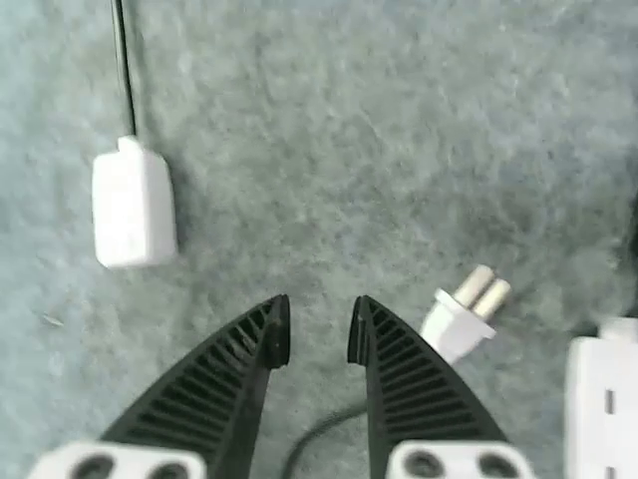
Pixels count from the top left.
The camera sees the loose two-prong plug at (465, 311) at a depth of 0.161m.
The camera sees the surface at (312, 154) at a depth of 0.188m.
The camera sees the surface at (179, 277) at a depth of 0.207m.
